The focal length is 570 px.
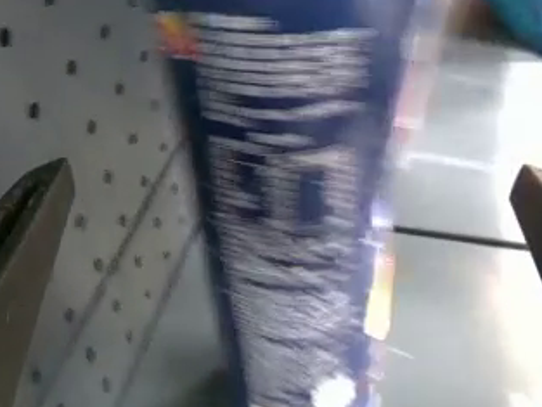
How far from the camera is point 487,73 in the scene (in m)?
0.45

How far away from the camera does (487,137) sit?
0.39 metres

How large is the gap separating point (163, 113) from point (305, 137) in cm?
16.4

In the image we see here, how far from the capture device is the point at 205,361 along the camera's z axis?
0.26 m

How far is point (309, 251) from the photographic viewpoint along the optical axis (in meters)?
0.15

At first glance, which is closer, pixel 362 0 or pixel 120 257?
pixel 362 0

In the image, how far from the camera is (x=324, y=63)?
0.12 metres

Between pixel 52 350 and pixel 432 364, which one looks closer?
pixel 52 350

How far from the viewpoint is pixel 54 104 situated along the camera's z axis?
0.19 metres

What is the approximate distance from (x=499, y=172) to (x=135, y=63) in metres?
0.23

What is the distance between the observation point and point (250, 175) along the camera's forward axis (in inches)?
5.36

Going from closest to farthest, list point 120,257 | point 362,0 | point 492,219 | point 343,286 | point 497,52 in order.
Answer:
1. point 362,0
2. point 343,286
3. point 120,257
4. point 492,219
5. point 497,52

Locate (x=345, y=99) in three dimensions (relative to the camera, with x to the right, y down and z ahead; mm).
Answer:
(15, -22, 123)

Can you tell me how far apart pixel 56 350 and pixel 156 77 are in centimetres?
12.9

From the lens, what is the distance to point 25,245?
0.09m

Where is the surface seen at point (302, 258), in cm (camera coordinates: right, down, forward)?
(0.8, 1.5, 15.2)

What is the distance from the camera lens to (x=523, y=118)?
400 mm

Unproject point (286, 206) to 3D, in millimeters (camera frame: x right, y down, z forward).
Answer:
(3, 1, 140)

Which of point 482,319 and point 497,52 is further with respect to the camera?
point 497,52

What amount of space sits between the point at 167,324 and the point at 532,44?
1.211 feet

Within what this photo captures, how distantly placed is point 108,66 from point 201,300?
0.434ft

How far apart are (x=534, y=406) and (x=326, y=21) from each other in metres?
0.20

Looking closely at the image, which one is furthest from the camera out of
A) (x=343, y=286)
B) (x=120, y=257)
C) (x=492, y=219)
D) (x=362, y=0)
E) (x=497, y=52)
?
(x=497, y=52)
